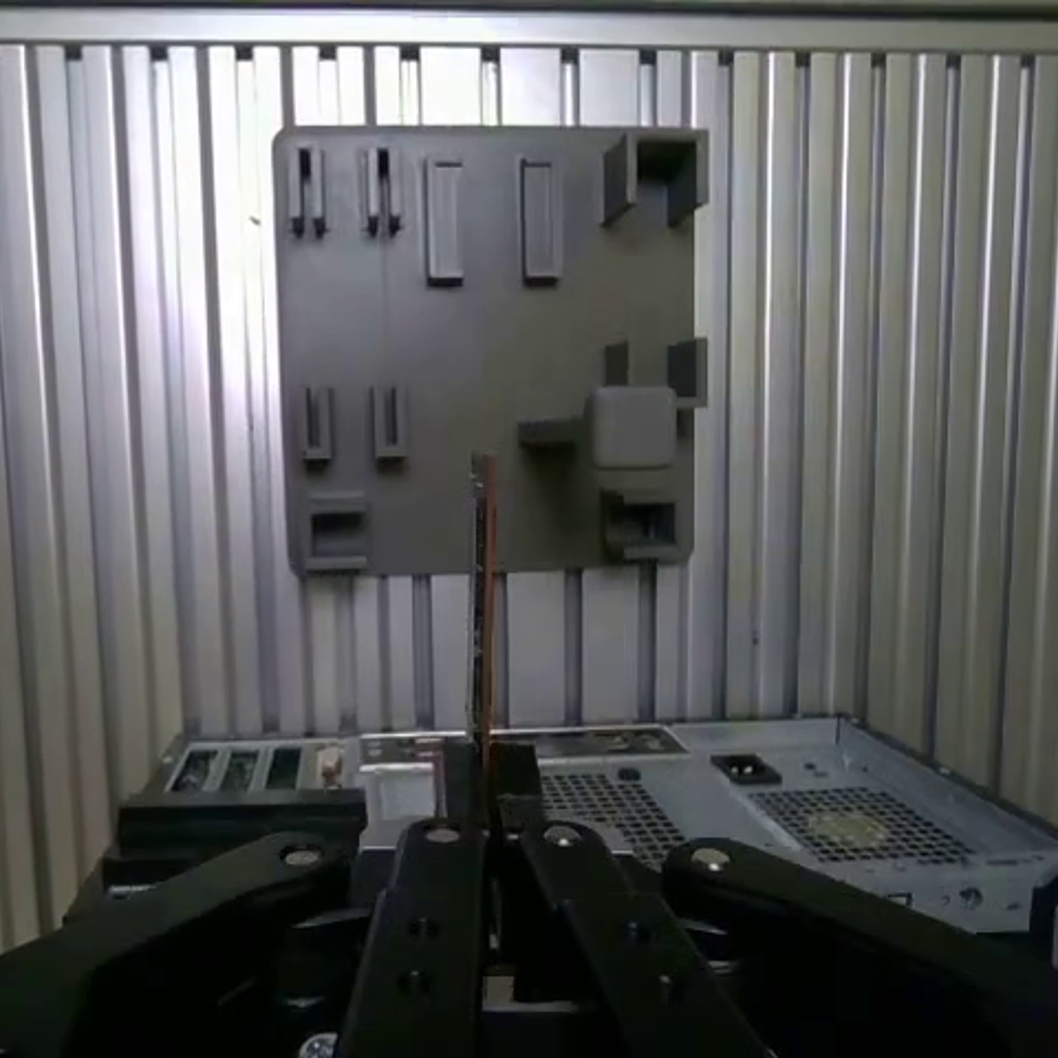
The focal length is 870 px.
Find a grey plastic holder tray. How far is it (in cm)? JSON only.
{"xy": [488, 285], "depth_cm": 42.3}
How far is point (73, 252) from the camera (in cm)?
41.6
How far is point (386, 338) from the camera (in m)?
0.423
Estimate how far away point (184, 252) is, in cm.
42.0
